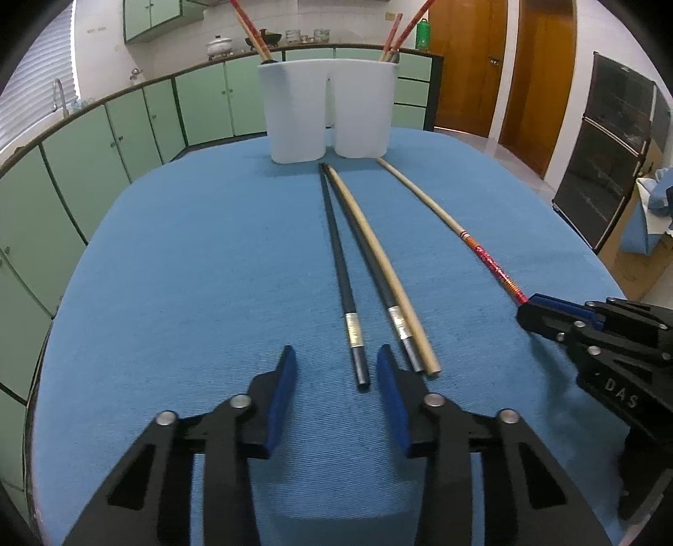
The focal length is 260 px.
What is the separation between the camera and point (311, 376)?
0.393ft

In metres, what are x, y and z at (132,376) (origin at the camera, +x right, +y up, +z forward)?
(-0.121, -0.055, 0.111)

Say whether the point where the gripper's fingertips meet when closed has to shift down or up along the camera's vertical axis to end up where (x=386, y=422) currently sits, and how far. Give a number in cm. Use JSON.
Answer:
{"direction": "down", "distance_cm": 2.8}

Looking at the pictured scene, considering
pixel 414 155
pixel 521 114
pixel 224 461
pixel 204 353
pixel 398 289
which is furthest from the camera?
pixel 521 114

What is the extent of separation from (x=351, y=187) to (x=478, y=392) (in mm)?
200

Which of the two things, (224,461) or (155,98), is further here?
(155,98)

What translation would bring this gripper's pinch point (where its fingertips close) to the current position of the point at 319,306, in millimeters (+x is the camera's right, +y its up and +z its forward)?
(-9, 22, 15)

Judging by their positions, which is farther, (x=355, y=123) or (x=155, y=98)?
(x=155, y=98)

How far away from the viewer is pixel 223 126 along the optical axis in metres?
1.67

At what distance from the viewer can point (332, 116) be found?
0.24 metres

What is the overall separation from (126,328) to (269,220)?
139 mm

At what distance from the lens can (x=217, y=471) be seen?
0.05m

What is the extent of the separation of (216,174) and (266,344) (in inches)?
9.28

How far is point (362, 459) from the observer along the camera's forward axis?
9.3 cm

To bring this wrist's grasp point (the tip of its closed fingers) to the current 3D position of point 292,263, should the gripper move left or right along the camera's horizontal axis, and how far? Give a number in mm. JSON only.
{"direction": "left", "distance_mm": 28}

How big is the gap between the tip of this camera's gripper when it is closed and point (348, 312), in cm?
2.3

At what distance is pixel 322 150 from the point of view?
269 mm

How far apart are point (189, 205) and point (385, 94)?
23.4 centimetres

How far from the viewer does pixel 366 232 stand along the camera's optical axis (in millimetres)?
180

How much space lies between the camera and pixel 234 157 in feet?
0.97

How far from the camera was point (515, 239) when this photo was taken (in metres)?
0.19

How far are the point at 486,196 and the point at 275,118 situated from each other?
0.24 meters

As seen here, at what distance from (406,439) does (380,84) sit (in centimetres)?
28.8

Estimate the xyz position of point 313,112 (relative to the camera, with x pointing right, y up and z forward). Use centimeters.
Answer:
(-2.3, 18.0, 22.4)

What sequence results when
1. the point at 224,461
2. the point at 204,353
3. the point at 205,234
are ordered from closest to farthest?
the point at 224,461
the point at 204,353
the point at 205,234

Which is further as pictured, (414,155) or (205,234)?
(414,155)

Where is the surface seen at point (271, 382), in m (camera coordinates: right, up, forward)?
(-0.024, -0.037, 0.090)
